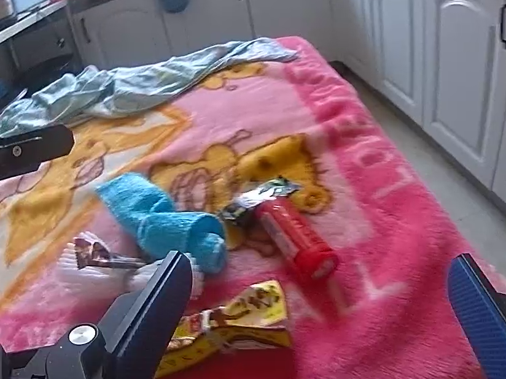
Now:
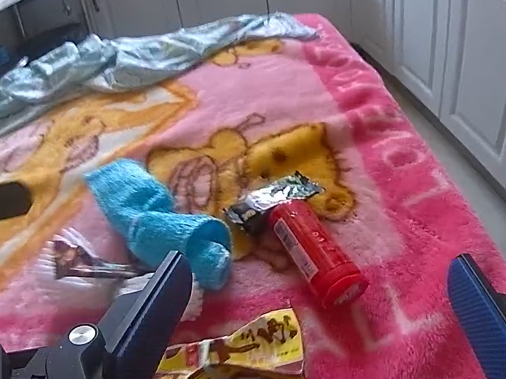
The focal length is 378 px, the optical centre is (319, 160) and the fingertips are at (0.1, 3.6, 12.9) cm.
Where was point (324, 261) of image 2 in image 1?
[303, 243]
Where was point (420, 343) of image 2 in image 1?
[386, 306]
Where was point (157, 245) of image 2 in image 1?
[163, 239]
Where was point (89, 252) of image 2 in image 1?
[106, 247]
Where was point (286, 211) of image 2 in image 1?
[270, 206]
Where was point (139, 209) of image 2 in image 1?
[146, 212]
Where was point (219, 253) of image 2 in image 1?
[215, 241]
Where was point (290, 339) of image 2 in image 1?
[275, 303]
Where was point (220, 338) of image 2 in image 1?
[218, 308]
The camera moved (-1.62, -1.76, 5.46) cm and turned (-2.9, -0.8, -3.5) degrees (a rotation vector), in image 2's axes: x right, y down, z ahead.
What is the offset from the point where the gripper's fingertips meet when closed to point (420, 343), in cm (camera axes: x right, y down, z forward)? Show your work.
Match in image 1: (386, 306)
Lens distortion: too large to triangulate
Depth ~ 20.8 cm
Right of the camera ~ 6.2 cm
Down from the camera ~ 11.3 cm
Offset = (right, down, depth) - fingertips = (6.2, 11.3, 20.8) - (0.1, 3.6, 12.9) = (6.1, 7.7, 7.9) cm
Would closing now pinch that exact spot? no
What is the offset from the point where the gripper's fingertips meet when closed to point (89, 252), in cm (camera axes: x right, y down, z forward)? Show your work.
Match in image 1: (106, 247)
Lens distortion: too large to triangulate
Depth ~ 23.2 cm
Right of the camera ~ -16.8 cm
Down from the camera ~ 6.7 cm
Offset = (right, down, depth) - fingertips = (-16.8, 6.7, 23.2) - (0.1, 3.6, 12.9) = (-16.9, 3.1, 10.3) cm
Would closing now pinch that exact spot? no
